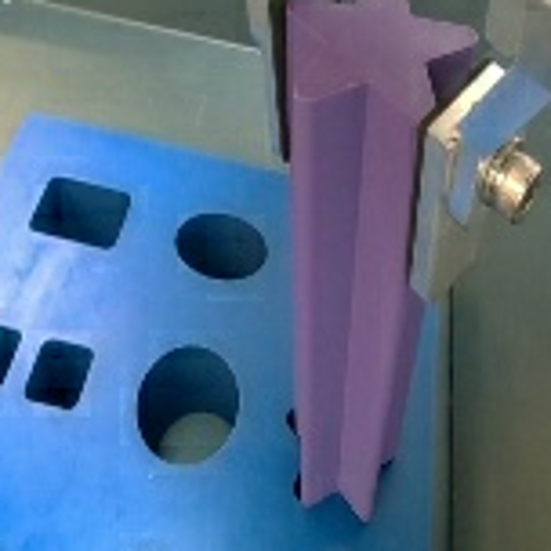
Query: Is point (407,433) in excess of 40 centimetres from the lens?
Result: no
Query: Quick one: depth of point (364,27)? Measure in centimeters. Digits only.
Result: 12
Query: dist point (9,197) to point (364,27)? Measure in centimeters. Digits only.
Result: 23
